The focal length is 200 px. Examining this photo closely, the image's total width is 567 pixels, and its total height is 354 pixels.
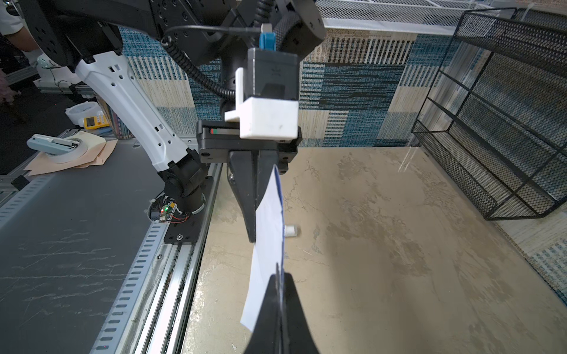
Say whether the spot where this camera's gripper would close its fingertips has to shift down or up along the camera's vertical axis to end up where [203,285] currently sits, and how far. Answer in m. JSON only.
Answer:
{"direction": "down", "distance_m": 0.149}

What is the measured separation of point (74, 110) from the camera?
76.1cm

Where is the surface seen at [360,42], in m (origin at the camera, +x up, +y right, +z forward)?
(0.360, 0.231, 0.578)

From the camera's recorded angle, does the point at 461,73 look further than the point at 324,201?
Yes

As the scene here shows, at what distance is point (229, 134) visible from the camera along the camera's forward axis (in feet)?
0.575

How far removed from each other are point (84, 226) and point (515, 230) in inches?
40.21

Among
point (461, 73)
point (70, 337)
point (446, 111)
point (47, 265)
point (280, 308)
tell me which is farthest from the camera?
point (461, 73)

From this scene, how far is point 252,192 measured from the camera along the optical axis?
17.8 centimetres

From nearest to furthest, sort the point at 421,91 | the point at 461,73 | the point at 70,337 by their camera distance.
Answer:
the point at 70,337 < the point at 461,73 < the point at 421,91

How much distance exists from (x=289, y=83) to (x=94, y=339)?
1.562 feet

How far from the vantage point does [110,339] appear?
32.3 centimetres

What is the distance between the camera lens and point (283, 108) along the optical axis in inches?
4.66

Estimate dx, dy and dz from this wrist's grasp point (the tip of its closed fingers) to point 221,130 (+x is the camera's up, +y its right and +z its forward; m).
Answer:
(0.087, -0.051, 0.080)

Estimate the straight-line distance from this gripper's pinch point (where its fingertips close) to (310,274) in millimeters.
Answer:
347

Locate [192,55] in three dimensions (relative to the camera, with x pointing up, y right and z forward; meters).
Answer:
(0.111, -0.088, 0.199)

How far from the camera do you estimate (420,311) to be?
14.38 inches

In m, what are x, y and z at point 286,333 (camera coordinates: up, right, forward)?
(-0.046, 0.002, 0.062)

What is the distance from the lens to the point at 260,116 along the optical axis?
0.115m

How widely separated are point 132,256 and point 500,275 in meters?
0.771

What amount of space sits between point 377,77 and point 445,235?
0.466 meters

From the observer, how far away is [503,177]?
0.500 metres

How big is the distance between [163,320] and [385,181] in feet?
2.036

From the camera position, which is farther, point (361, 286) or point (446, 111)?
point (446, 111)

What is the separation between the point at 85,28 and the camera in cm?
28.5

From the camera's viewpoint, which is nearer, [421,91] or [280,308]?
[280,308]

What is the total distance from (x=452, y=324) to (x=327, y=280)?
223mm

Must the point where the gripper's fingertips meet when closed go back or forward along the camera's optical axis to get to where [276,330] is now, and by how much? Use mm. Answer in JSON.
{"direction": "back", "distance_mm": 31}
